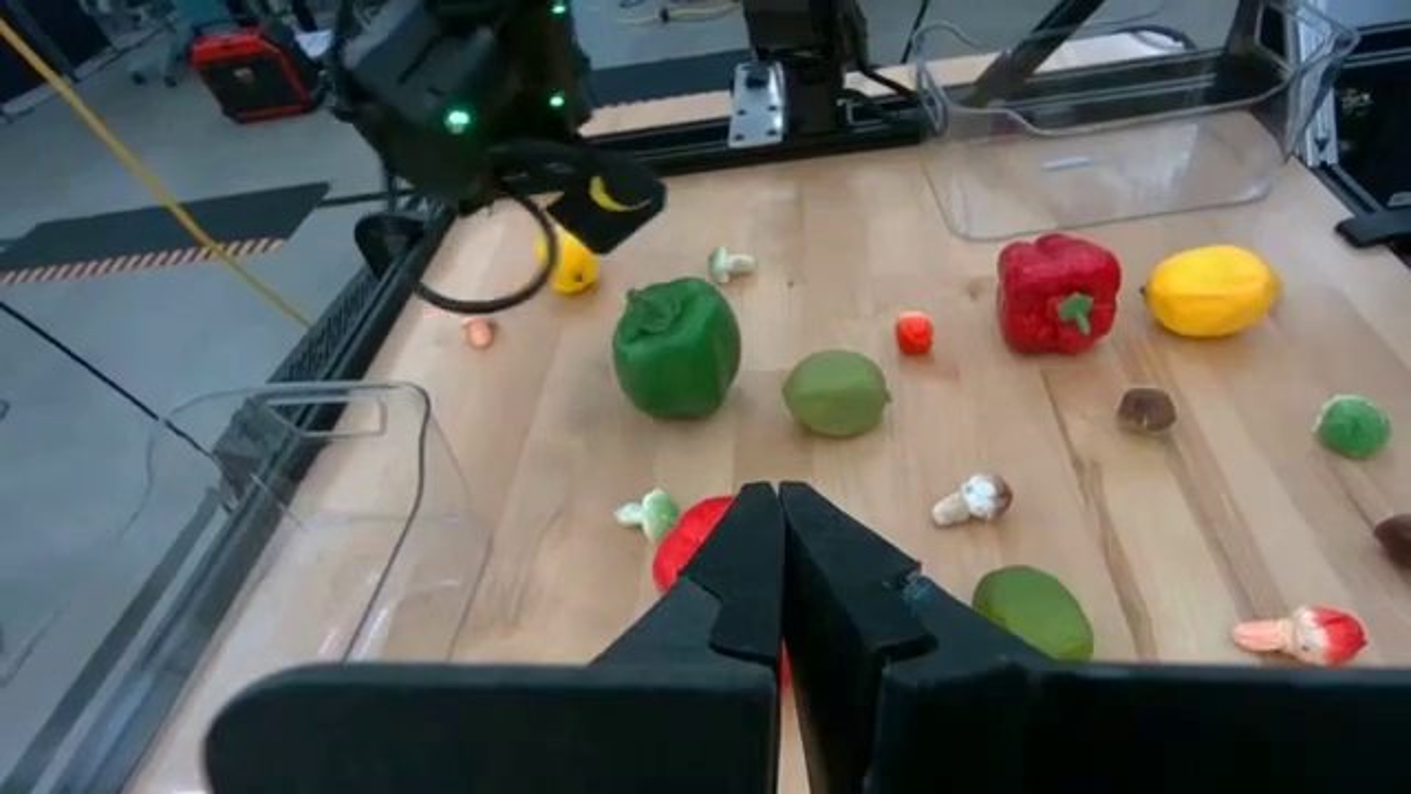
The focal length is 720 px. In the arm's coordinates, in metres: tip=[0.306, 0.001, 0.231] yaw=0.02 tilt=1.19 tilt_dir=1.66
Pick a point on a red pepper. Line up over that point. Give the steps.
Red pepper: at (1061, 274)
Where the gripper would land: below the picture
Error right in the picture ≈ 0.168 m
Error up in the picture ≈ 0.292 m
Picture right, in the arm's axes = (cos(yaw), sin(yaw)) = (cos(0.02), sin(0.02)) = (1.000, 0.020)
Picture up, in the arm's axes = (-sin(yaw), cos(yaw)) = (-0.020, 1.000)
Move = error right × picture right + error up × picture up = 0.168 × (1.000, 0.020) + 0.292 × (-0.020, 1.000) = (0.162, 0.295) m
Target = tip + move = (0.306, 0.001) + (0.162, 0.295) = (0.468, 0.296) m
Distance to move = √(0.162² + 0.295²) = 0.337 m
Lined up to begin with (within 0.02 m)? 0.337 ≥ 0.02, so no
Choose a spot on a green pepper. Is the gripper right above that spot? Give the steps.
Green pepper: at (677, 329)
Where the gripper would land: below the picture
Error right in the picture ≈ -0.058 m
Error up in the picture ≈ 0.270 m
Picture right, in the arm's axes = (cos(yaw), sin(yaw)) = (cos(0.02), sin(0.02)) = (1.000, 0.020)
Picture up, in the arm's axes = (-sin(yaw), cos(yaw)) = (-0.020, 1.000)
Move = error right × picture right + error up × picture up = -0.058 × (1.000, 0.020) + 0.270 × (-0.020, 1.000) = (-0.063, 0.269) m
Target = tip + move = (0.306, 0.001) + (-0.063, 0.269) = (0.243, 0.270) m
Distance to move = √((-0.063)² + 0.269²) = 0.276 m
Lined up (within 0.02 m)? 0.276 ≥ 0.02, so no
